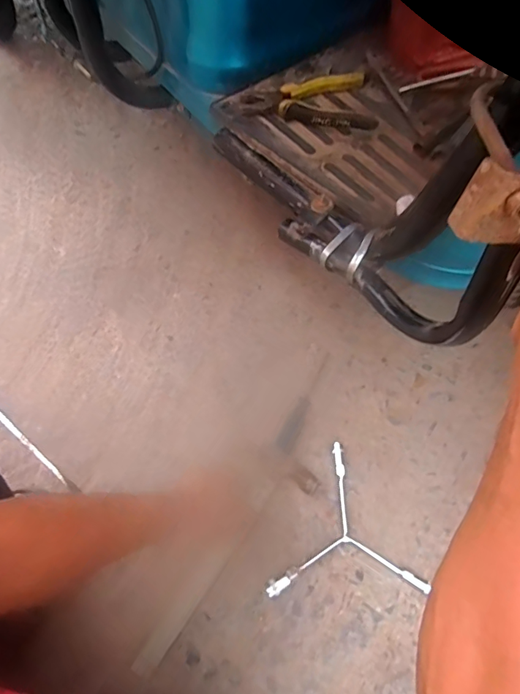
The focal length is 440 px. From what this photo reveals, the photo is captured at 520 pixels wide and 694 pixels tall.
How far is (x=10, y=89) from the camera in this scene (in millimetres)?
1089

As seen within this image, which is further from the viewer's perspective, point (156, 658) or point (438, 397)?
point (438, 397)

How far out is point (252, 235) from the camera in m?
0.886

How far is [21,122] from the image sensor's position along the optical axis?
41.30 inches

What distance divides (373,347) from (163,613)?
52.0cm

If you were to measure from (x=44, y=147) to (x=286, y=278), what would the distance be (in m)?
0.651

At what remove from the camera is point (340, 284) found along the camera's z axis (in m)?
0.834

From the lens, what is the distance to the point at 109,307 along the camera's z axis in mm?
819

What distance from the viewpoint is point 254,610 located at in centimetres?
59.0

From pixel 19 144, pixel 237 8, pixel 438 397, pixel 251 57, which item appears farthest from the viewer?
pixel 19 144

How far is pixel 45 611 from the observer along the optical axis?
0.542m

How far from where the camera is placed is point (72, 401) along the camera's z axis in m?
0.733

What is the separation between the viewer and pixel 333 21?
0.659 meters

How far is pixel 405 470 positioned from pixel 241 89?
24.88 inches

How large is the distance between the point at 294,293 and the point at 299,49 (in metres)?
0.386

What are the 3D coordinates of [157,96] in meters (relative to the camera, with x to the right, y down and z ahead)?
(-0.177, -0.431, 0.758)

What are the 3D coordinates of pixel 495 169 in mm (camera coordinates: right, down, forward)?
(126, -95, 235)

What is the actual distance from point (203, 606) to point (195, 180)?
80.0 centimetres

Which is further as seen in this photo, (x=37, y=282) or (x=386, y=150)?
(x=37, y=282)

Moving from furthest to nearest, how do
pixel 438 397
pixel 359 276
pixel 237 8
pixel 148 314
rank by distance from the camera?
pixel 148 314 > pixel 438 397 > pixel 237 8 > pixel 359 276

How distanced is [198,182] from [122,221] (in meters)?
0.186

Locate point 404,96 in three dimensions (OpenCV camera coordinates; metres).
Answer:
(0.209, -0.362, 0.637)

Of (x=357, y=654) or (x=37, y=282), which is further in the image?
(x=37, y=282)
